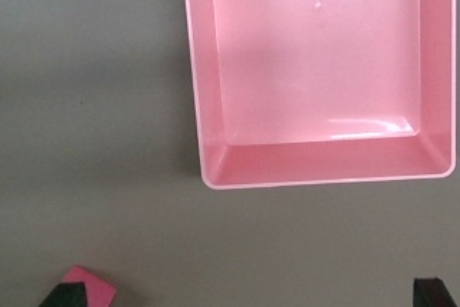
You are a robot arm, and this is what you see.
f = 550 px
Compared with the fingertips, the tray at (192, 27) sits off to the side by 7.4 centimeters to the left.
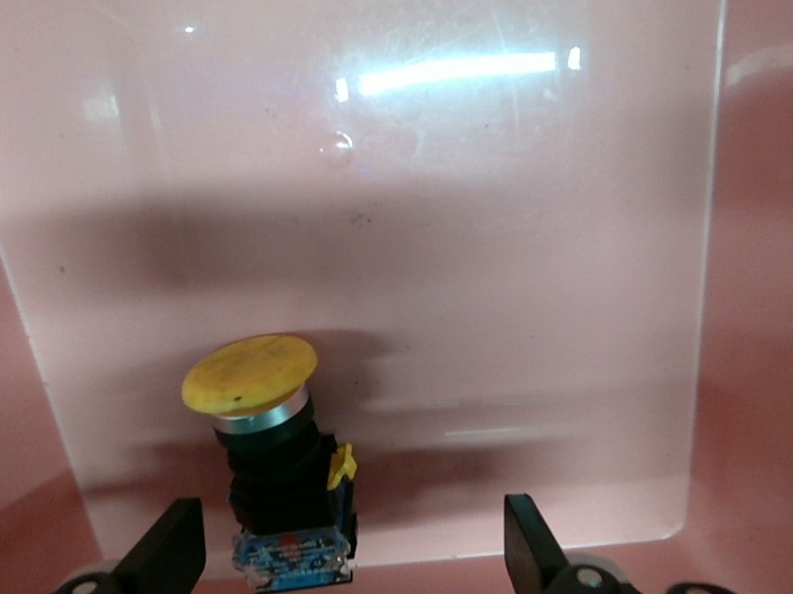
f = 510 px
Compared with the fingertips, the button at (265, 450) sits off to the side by 2.6 centimeters to the left.
